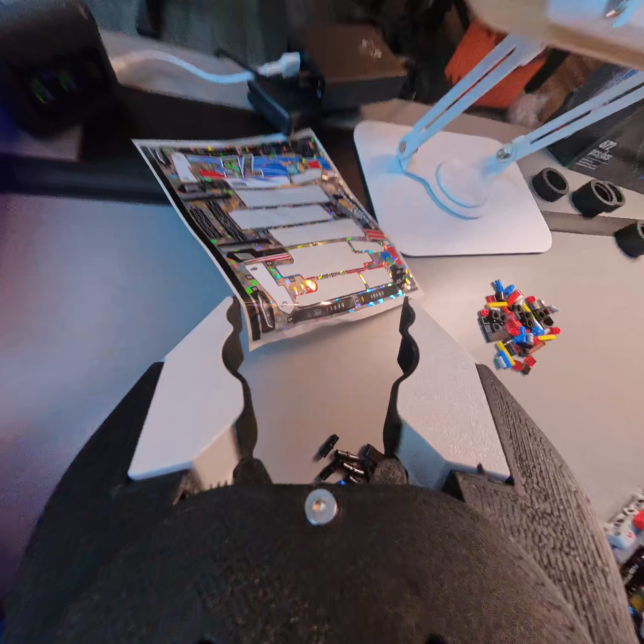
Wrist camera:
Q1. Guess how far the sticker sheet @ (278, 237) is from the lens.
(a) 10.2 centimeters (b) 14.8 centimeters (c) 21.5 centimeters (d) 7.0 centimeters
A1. (c)

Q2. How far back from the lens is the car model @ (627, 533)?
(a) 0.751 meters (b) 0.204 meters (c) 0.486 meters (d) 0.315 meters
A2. (b)

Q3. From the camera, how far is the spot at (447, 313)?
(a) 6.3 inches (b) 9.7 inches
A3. (b)

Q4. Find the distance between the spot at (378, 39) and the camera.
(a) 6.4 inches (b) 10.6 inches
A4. (b)

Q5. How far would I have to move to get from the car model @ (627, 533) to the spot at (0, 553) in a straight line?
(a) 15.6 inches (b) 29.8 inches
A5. (a)

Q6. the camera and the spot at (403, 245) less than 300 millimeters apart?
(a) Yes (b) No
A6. (a)

